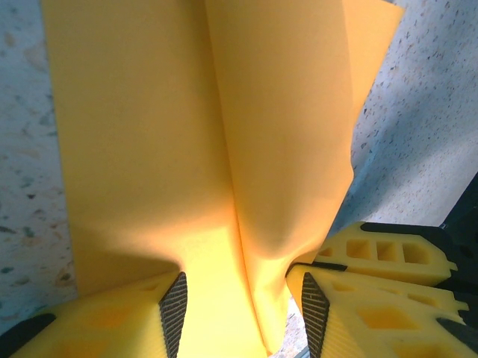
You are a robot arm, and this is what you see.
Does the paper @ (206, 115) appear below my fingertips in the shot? no
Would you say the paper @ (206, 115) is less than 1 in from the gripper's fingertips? no
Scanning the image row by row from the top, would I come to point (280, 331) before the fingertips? no
